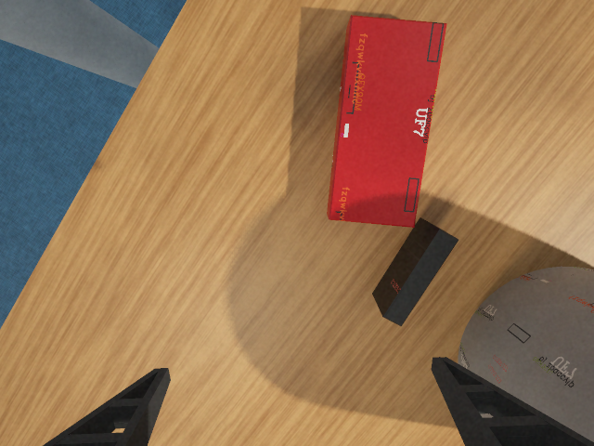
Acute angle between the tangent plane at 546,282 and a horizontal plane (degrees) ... 83
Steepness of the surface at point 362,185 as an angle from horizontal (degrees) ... 0
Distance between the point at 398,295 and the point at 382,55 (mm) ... 115
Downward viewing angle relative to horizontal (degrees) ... 78
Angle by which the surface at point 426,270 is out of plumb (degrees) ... 90
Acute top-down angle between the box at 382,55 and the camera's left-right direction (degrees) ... 85
